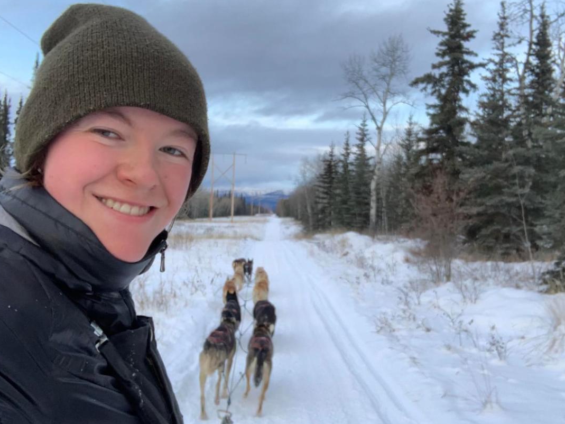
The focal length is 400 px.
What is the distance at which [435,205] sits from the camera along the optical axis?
37.8 ft

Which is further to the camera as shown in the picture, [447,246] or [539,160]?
[539,160]

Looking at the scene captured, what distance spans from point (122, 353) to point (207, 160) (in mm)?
782

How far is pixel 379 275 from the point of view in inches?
523

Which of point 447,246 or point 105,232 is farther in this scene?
point 447,246

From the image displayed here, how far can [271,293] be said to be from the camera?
1097cm

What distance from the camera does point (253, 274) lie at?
1461 cm

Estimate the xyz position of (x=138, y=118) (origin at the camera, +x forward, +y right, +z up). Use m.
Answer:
(1.23, -0.44, 0.28)

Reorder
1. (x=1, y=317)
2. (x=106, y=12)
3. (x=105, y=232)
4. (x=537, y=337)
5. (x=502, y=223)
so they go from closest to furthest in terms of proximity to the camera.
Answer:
1. (x=1, y=317)
2. (x=105, y=232)
3. (x=106, y=12)
4. (x=537, y=337)
5. (x=502, y=223)

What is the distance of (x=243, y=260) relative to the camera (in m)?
13.2

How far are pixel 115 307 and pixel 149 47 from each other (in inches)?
33.2

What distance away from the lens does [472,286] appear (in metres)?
9.72

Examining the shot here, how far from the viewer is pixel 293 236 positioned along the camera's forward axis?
125 ft

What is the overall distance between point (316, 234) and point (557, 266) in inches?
1100

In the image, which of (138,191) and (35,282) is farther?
(138,191)

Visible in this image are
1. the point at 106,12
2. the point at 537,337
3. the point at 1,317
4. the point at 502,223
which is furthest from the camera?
the point at 502,223

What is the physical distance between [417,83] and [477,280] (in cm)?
1208

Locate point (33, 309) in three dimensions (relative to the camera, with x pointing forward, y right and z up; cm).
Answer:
(87, -52, -21)

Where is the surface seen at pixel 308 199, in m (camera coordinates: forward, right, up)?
(53.74, 3.50, 1.73)

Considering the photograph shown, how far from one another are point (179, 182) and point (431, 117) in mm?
19385

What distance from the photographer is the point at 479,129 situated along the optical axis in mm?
15567

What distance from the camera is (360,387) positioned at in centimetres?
508

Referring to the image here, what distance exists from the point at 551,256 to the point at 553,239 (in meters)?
3.27
